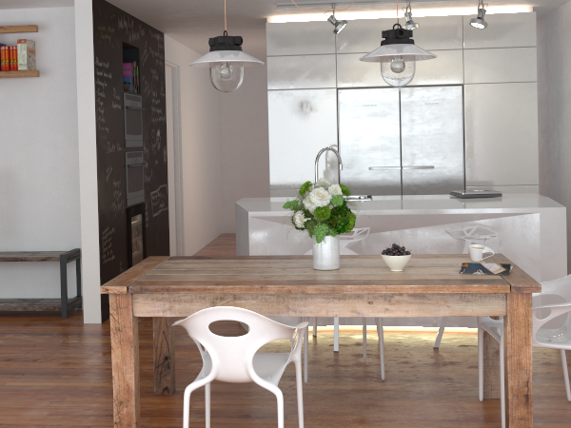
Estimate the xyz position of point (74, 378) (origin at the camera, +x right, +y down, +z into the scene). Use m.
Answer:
(-1.24, 0.96, 4.97)

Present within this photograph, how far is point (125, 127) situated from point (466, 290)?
4.21m

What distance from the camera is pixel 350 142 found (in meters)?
7.69

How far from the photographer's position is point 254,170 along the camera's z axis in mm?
12397

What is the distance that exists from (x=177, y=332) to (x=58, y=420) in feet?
6.33

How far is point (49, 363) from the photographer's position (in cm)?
529

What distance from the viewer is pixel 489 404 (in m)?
4.39

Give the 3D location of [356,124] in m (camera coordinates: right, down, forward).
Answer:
(0.64, -0.82, 7.67)

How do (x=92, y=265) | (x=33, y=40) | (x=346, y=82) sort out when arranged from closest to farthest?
(x=92, y=265) → (x=33, y=40) → (x=346, y=82)

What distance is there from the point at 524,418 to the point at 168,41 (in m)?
6.32

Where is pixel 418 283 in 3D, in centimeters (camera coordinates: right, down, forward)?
(57, 30, 367)

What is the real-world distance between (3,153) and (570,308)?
4805mm

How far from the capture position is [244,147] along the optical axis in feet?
40.6

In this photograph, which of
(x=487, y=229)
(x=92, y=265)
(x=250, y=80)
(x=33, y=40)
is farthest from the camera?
(x=250, y=80)

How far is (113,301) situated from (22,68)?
3.54 metres

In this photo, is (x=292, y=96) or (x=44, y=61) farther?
(x=292, y=96)

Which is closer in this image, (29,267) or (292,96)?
(29,267)

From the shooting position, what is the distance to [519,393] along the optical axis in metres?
3.69

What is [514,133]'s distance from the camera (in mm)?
7562

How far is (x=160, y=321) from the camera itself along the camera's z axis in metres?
4.59

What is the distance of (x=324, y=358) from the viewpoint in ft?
17.5

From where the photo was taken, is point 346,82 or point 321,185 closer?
point 321,185

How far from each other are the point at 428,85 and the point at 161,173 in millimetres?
2797
